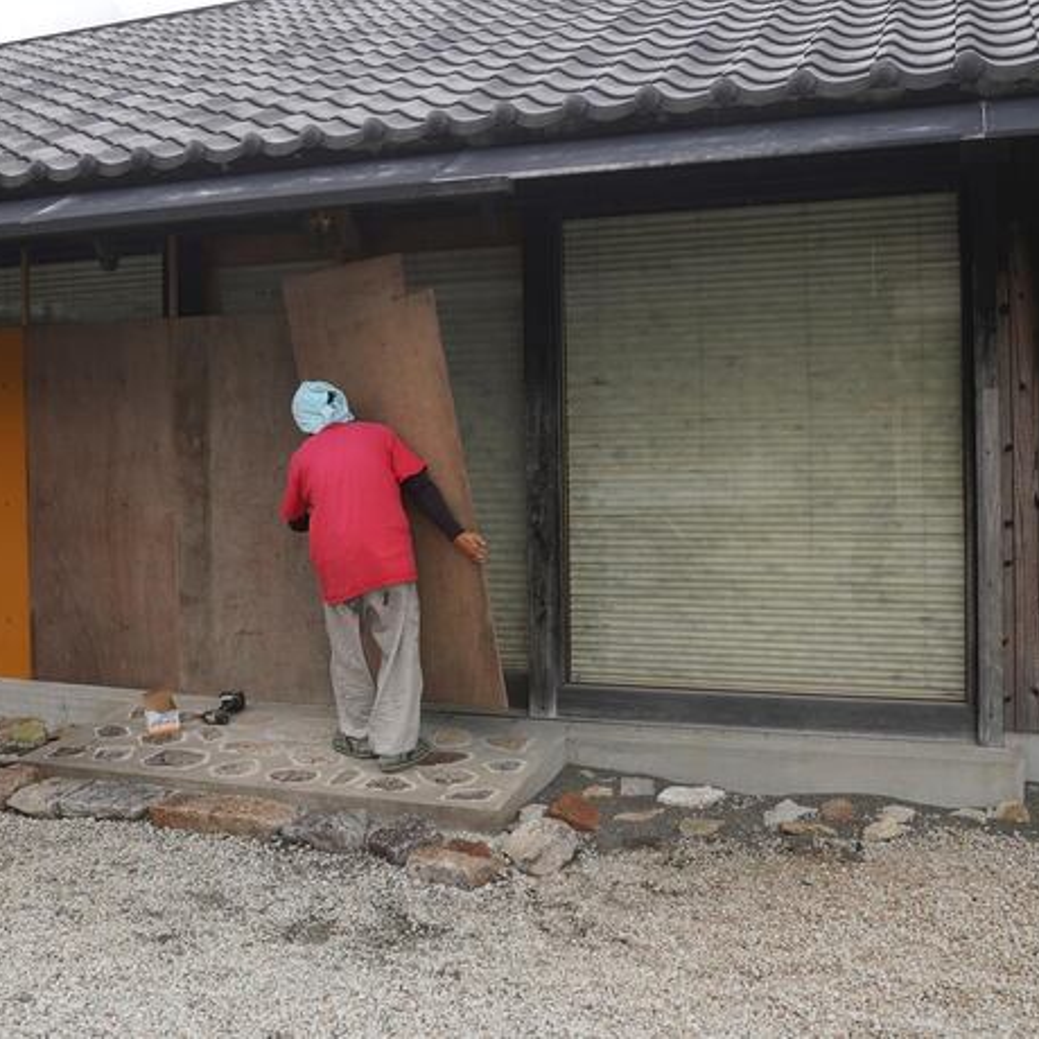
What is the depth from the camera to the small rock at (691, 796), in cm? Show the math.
Opposite edges: (656, 796), (726, 798)
True size across the line of sight ≈ 34.9 cm
Size in pixels = √((726 − 656)² + (798 − 796)²) = 70 px
Focal length ≈ 1170 px
Distance = focal length × true size / size in pixels = 1170 × 34.9 / 70 = 583.3 cm
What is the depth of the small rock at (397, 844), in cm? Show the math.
Opposite edges: (375, 857), (423, 818)
True size across the line of sight ≈ 26.8 cm
Size in pixels = √((423 − 375)² + (857 − 818)²) = 62 px
Distance = focal length × true size / size in pixels = 1170 × 26.8 / 62 = 505.7 cm
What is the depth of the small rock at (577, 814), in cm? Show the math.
Opposite edges: (551, 802), (599, 828)
True size across the line of sight ≈ 25.7 cm
Size in pixels = √((599 − 551)² + (828 − 802)²) = 55 px
Distance = focal length × true size / size in pixels = 1170 × 25.7 / 55 = 546.7 cm
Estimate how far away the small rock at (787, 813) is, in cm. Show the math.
Opposite edges: (766, 828), (815, 807)
True size across the line of sight ≈ 25.0 cm
Size in pixels = √((815 − 766)² + (828 − 807)²) = 53 px
Distance = focal length × true size / size in pixels = 1170 × 25.0 / 53 = 551.9 cm
